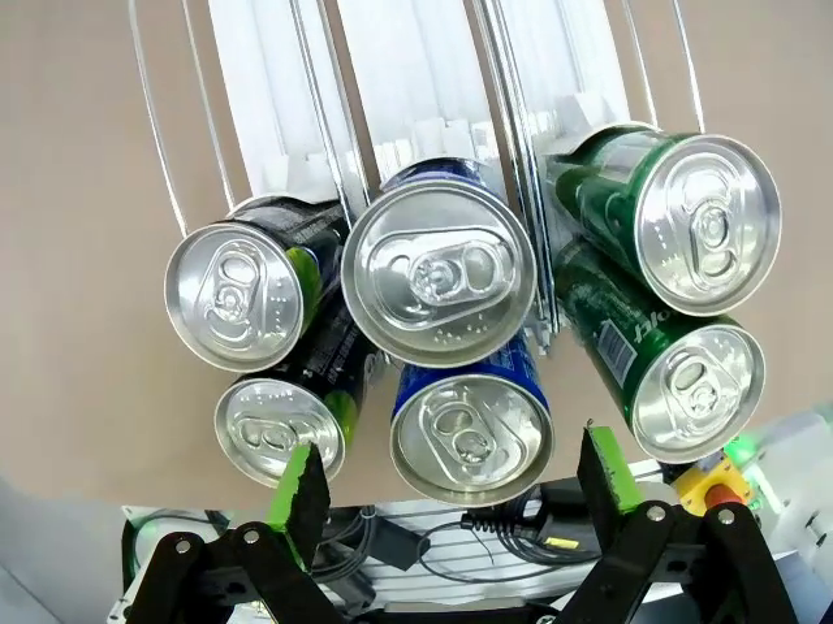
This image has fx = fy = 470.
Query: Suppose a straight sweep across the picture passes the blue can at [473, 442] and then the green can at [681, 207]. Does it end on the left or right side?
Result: right
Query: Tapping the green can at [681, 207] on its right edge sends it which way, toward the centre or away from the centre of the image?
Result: toward the centre
